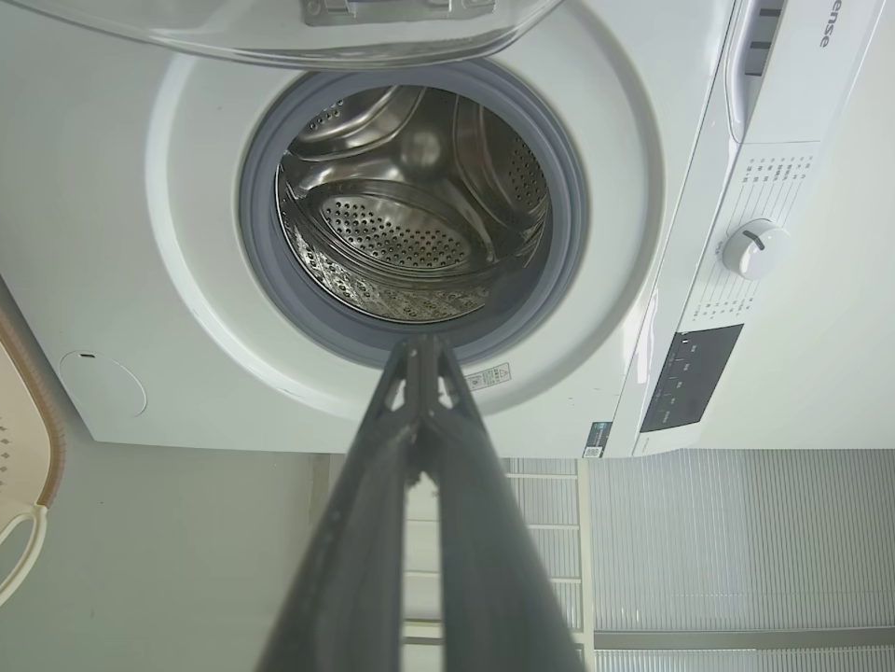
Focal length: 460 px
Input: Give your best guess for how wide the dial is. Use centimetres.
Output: roughly 5.7 cm
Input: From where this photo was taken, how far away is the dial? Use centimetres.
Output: roughly 42.7 cm
